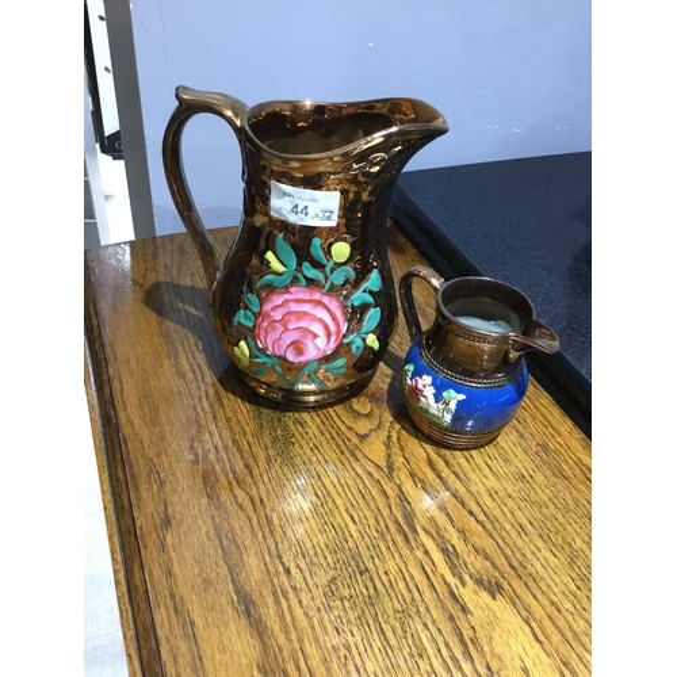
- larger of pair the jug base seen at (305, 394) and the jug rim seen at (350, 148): the jug rim
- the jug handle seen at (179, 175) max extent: 12.8 cm
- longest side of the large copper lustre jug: 17.8 cm
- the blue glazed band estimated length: 6.9 cm
